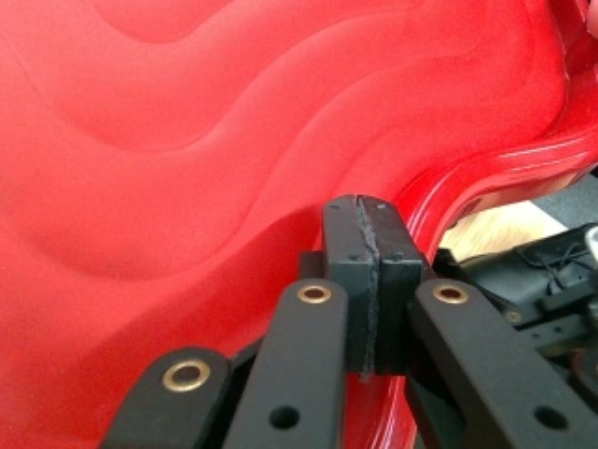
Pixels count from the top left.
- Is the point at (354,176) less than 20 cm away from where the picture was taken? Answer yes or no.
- yes
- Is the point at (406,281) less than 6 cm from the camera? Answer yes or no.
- no
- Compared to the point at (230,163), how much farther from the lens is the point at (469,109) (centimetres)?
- 2.9 cm
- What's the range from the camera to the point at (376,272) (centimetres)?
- 8.3 cm
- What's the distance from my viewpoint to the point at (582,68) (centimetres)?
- 17.8 cm
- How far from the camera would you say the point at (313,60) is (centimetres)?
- 14.2 cm
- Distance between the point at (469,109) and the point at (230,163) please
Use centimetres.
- 10.0 cm
